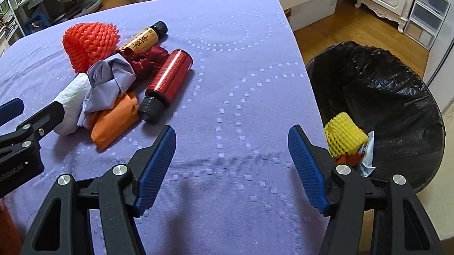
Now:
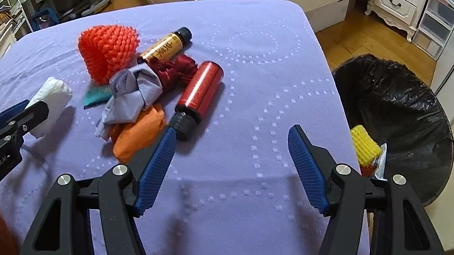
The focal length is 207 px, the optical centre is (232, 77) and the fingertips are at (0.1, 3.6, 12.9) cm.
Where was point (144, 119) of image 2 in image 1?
[119, 105]
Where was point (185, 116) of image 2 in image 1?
[153, 99]
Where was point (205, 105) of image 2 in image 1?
[173, 89]
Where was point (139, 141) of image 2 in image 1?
[113, 125]
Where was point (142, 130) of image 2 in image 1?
[116, 115]
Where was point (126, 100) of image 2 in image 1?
[103, 89]
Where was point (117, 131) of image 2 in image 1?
[95, 118]
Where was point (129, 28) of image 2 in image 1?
[110, 25]
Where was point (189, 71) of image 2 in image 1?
[161, 61]
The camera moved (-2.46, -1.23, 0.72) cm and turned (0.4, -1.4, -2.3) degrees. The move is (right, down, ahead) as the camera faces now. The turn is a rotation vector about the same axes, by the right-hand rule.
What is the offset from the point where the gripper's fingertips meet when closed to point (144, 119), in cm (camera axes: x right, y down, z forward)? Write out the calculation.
Same point in image 1: (119, 105)
Lens distortion: too large to triangulate
Estimated depth ≈ 14.9 cm
Right of the camera ≈ -6.9 cm
Down from the camera ≈ 3.3 cm
Offset = (right, down, depth) - fingertips = (-6.9, 3.3, 14.9) - (0.1, 3.6, 12.9) = (-7.0, -0.3, 2.0) cm
Would the fingertips close on that exact spot? no
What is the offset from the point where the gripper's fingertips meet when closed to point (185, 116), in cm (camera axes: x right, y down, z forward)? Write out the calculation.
Same point in image 1: (153, 99)
Lens distortion: too large to triangulate
Estimated depth ≈ 14.9 cm
Right of the camera = (x - centre x) * depth / focal length = (185 - 232) * 14.9 / 207 = -3.4 cm
Down from the camera = (y - centre y) * depth / focal length = (116 - 77) * 14.9 / 207 = 2.8 cm
Offset = (right, down, depth) - fingertips = (-3.4, 2.8, 14.9) - (0.1, 3.6, 12.9) = (-3.5, -0.8, 2.0) cm
Would the fingertips close on that exact spot? no
